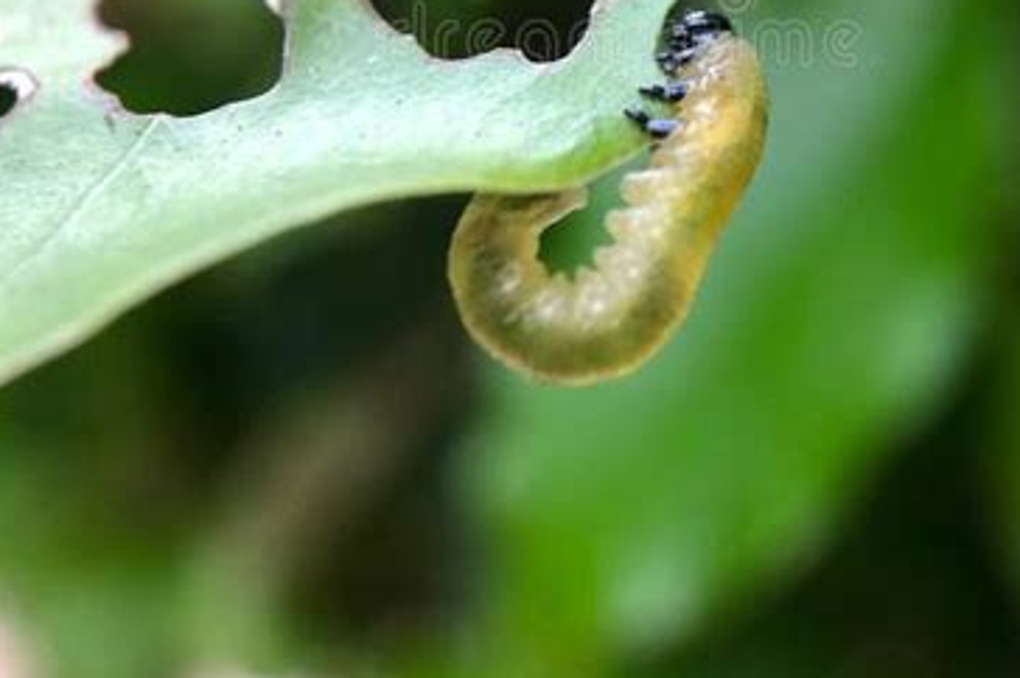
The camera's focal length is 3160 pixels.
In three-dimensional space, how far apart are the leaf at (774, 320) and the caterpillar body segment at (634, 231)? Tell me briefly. It's about 45 millimetres.
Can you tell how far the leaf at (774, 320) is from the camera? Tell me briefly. 138 millimetres or so.
